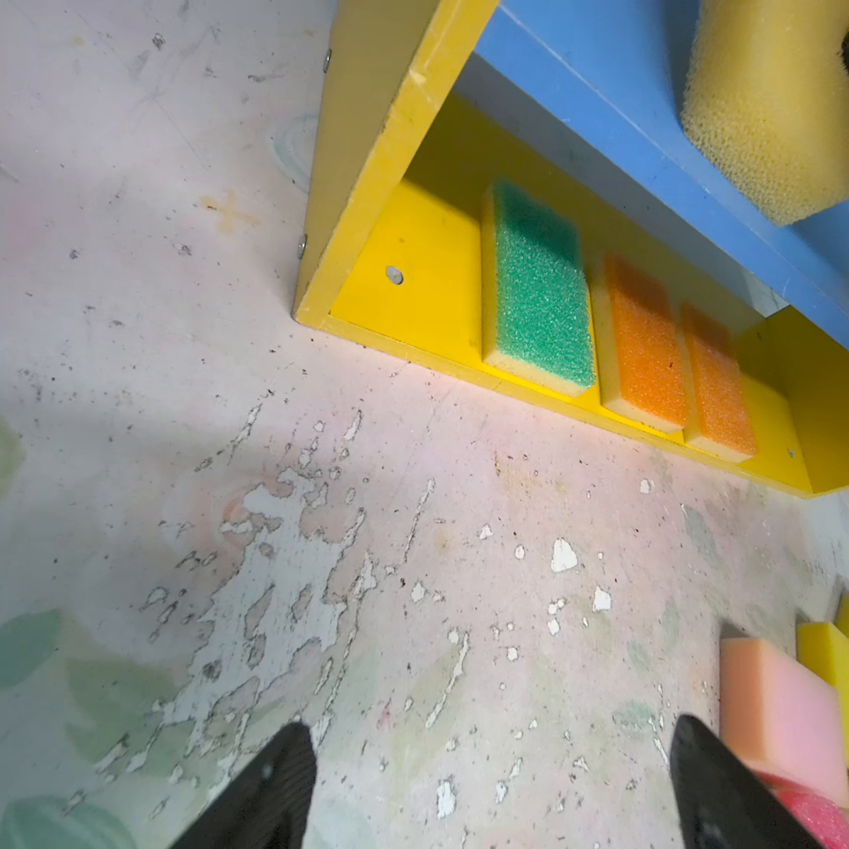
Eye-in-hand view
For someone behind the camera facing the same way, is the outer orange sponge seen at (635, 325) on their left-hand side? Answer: no
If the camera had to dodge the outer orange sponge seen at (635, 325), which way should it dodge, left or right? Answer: left
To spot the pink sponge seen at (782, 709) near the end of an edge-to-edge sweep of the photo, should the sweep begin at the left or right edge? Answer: left
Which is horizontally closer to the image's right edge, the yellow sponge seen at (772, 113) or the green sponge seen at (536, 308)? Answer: the yellow sponge
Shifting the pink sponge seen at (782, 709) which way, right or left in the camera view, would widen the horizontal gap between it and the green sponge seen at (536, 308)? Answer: right
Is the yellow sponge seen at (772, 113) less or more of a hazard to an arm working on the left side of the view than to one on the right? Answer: less
